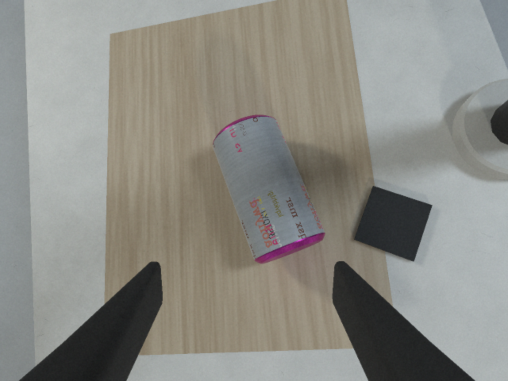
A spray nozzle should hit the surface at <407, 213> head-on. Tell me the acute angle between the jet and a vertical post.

About 0°

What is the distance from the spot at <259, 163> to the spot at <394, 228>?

About 0.139 meters

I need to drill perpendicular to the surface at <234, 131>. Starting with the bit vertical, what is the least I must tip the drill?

About 9°

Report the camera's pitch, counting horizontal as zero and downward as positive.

About 74°

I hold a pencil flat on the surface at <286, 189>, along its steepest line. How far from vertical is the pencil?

About 58°

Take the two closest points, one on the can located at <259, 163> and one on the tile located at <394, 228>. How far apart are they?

About 0.033 meters

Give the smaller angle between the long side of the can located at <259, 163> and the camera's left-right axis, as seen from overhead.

About 69°

